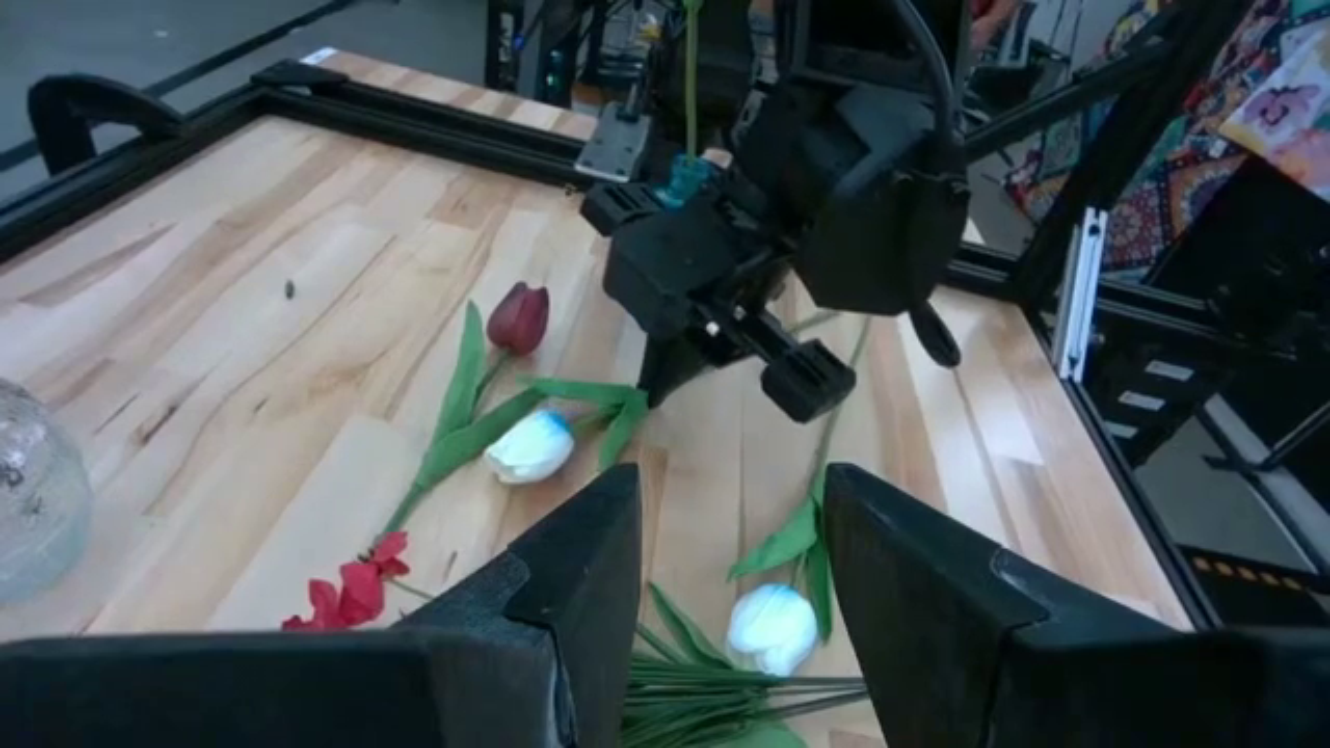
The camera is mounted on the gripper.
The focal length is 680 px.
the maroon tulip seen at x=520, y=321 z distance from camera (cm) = 41.0
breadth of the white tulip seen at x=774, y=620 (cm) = 3.9
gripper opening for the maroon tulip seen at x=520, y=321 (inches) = 1.3
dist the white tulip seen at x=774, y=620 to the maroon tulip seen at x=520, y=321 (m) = 0.228
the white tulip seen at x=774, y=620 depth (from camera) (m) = 0.296
